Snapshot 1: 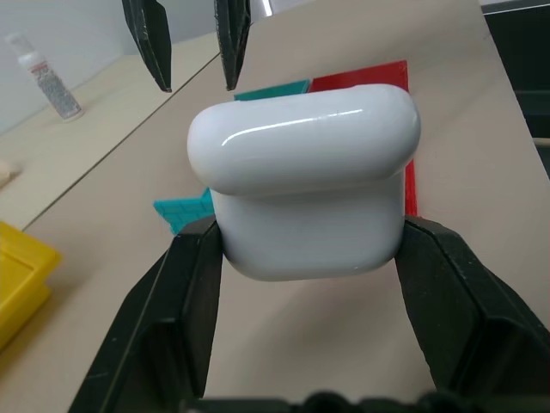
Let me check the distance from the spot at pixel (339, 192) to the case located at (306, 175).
0.5 inches
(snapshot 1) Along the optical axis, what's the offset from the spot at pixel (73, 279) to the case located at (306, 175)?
-5.6 inches
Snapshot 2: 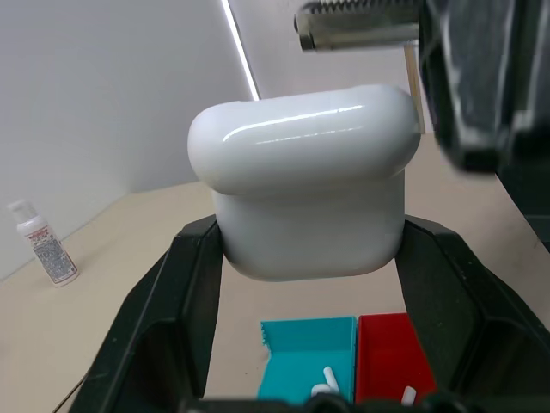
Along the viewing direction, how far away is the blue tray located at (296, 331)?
9.5 inches
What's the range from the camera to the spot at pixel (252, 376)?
9.5 inches
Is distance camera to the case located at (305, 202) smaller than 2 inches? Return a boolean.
false
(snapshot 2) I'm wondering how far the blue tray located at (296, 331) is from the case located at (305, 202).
7.2 inches
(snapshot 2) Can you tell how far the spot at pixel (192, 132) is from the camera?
2.8 inches
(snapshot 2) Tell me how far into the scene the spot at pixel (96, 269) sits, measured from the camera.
19.5 inches
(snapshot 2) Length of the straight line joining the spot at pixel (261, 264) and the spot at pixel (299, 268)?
0.4 inches
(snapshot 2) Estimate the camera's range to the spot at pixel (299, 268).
3.5 inches
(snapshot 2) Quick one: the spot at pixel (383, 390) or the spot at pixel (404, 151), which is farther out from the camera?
the spot at pixel (383, 390)
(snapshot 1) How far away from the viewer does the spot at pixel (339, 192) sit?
3.2 inches
